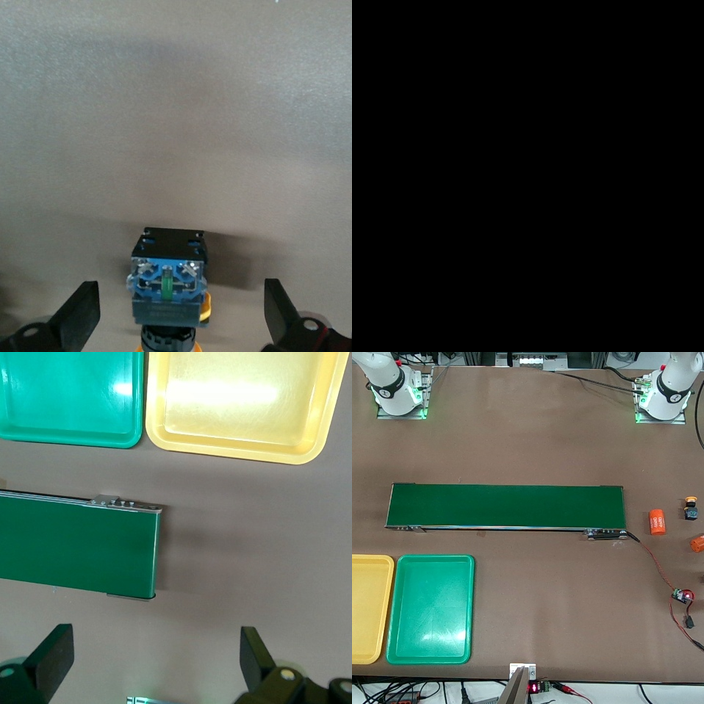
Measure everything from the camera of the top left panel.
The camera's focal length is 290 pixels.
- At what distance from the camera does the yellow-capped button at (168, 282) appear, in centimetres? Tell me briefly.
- Approximately 13.1 cm.
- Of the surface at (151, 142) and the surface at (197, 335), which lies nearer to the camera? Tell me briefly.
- Closer: the surface at (151, 142)
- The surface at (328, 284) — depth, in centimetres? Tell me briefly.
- 15.4 cm, roughly.
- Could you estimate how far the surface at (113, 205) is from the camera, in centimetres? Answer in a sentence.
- It's about 15.2 cm away.
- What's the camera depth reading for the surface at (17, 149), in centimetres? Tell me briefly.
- 14.8 cm, roughly.
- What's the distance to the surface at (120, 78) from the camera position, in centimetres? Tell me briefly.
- Roughly 13.2 cm.
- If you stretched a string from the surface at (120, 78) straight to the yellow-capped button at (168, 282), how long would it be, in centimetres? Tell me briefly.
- Around 9.6 cm.
